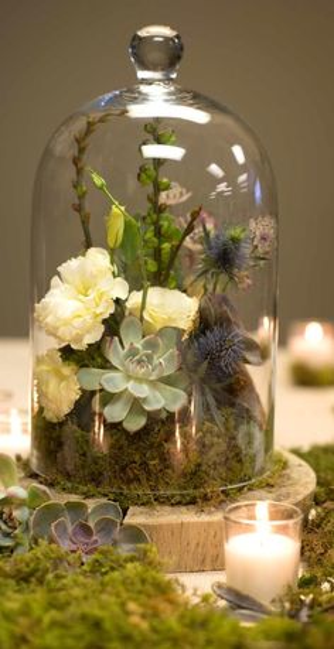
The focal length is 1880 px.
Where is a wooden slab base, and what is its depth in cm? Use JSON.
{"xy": [207, 526], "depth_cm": 139.4}
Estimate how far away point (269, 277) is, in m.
1.54
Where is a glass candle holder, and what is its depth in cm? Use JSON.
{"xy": [262, 547], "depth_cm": 129.1}
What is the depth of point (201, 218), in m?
1.47
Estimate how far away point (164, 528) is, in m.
1.38
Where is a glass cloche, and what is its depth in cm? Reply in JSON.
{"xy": [154, 293], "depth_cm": 143.0}
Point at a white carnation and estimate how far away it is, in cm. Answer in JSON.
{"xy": [81, 299], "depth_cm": 142.6}
